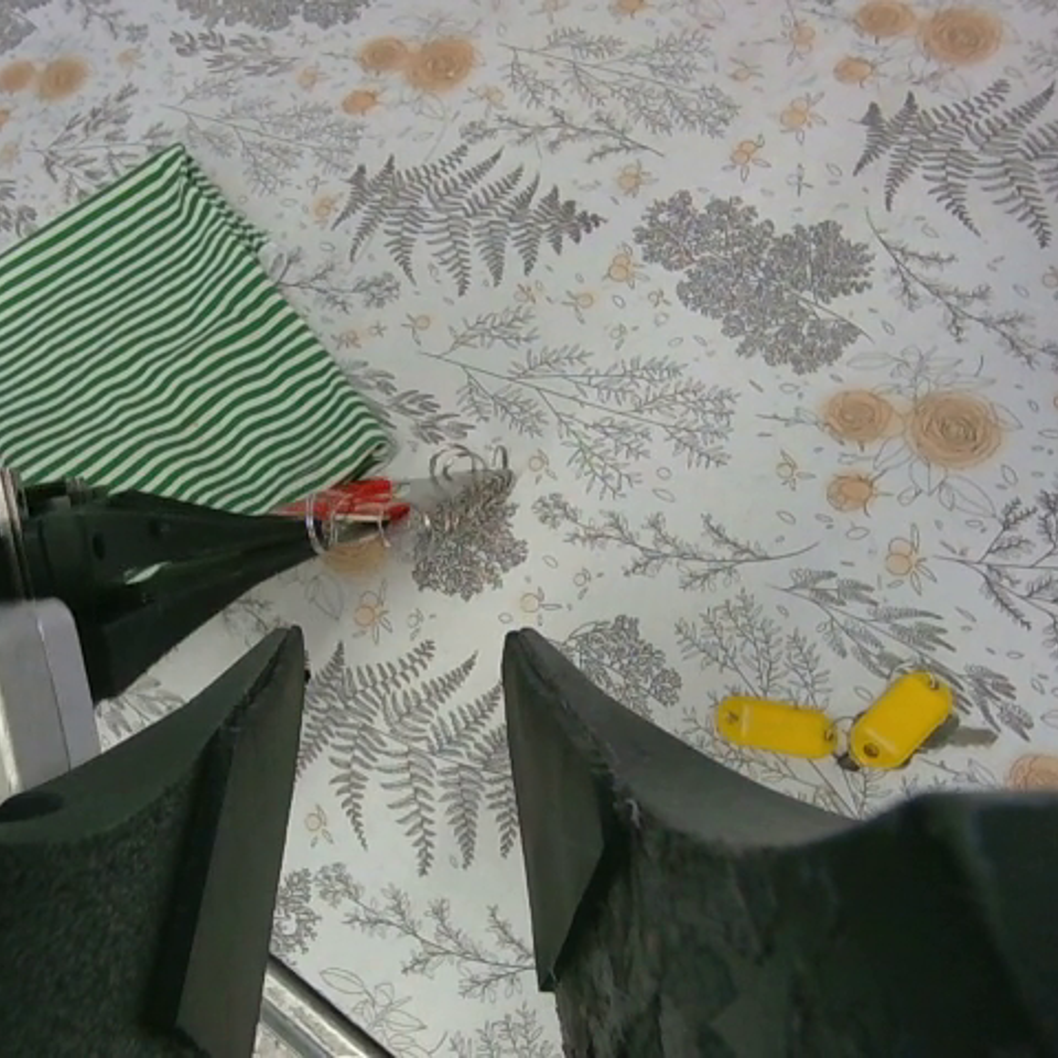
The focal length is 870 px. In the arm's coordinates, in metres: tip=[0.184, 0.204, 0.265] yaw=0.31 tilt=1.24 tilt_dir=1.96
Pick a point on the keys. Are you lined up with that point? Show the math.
Keys: pixel (776, 724)
Spot straight below the gripper: (545, 780)
Gap right in the image ≈ 0.100 m
Gap up in the image ≈ 0.020 m
Image right, in the arm's axes = (cos(yaw), sin(yaw)) = (cos(0.31), sin(0.31)) = (0.952, 0.305)
Image up, in the arm's axes = (-sin(yaw), cos(yaw)) = (-0.305, 0.952)
Move = gap right × image right + gap up × image up = 0.100 × (0.952, 0.305) + 0.020 × (-0.305, 0.952) = (0.089, 0.050) m
New position = tip + move = (0.184, 0.204) + (0.089, 0.050) = (0.273, 0.254) m
Length of the move = √(0.089² + 0.050²) = 0.102 m
Lined up (within 0.02 m)? 0.102 ≥ 0.02, so no
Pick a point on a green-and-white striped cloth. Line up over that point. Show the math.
Green-and-white striped cloth: pixel (137, 353)
Spot straight below the gripper: (545, 780)
Gap right in the image ≈ -0.219 m
Gap up in the image ≈ 0.242 m
Image right, in the arm's axes = (cos(yaw), sin(yaw)) = (cos(0.31), sin(0.31)) = (0.952, 0.305)
Image up, in the arm's axes = (-sin(yaw), cos(yaw)) = (-0.305, 0.952)
Move = gap right × image right + gap up × image up = -0.219 × (0.952, 0.305) + 0.242 × (-0.305, 0.952) = (-0.282, 0.164) m
New position = tip + move = (0.184, 0.204) + (-0.282, 0.164) = (-0.098, 0.368) m
Length of the move = √((-0.282)² + 0.164²) = 0.326 m
Lined up to begin with (within 0.02 m)? 0.326 ≥ 0.02, so no
